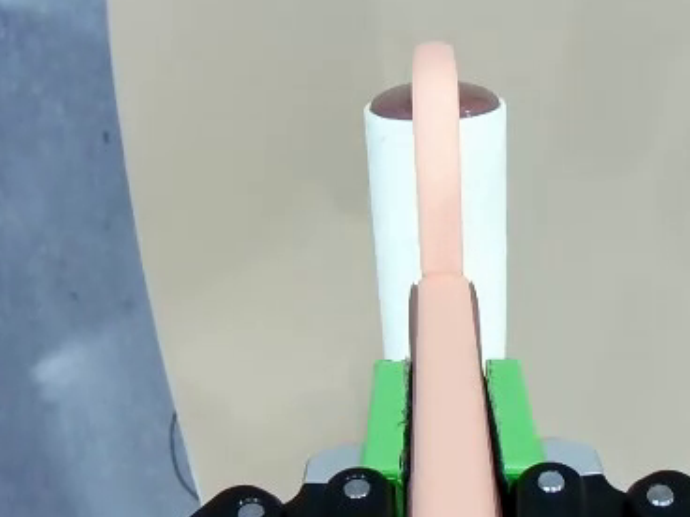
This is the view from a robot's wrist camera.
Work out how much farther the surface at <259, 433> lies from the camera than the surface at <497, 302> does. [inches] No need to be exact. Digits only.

8

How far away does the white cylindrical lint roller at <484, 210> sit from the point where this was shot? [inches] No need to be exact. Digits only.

8

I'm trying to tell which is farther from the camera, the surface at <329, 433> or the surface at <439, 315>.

surface at <329, 433>

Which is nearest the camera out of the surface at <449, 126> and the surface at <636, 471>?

surface at <449, 126>

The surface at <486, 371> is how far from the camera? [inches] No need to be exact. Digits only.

6

